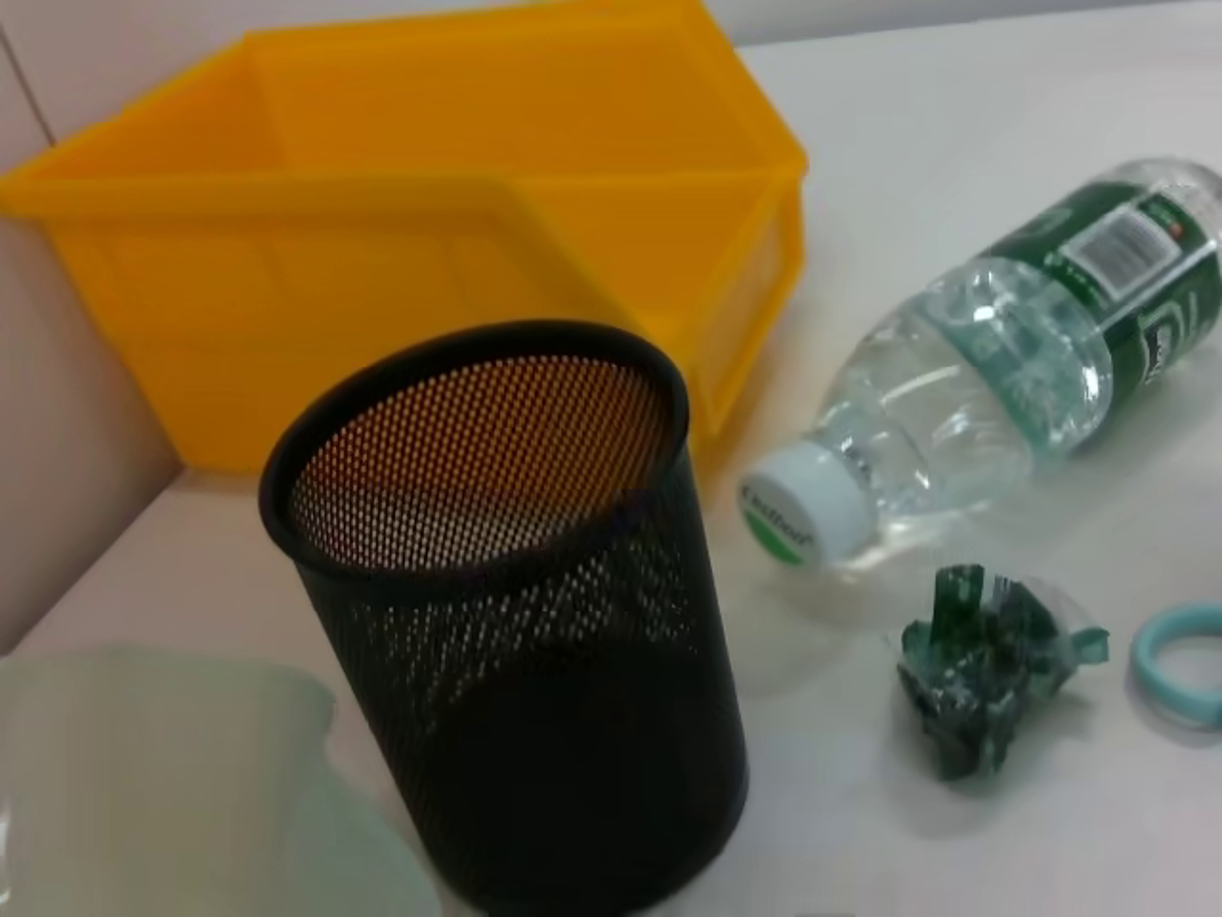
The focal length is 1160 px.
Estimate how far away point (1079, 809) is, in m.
0.247
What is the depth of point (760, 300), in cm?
37.5
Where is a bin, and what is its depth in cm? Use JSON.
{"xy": [337, 195], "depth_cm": 30.9}
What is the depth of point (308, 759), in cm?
23.2
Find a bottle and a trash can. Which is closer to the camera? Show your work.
Bottle: at (1028, 344), depth ≈ 30.6 cm
Trash can: at (482, 507), depth ≈ 26.6 cm
Depths: 26.6 < 30.6
Closer to the camera: trash can
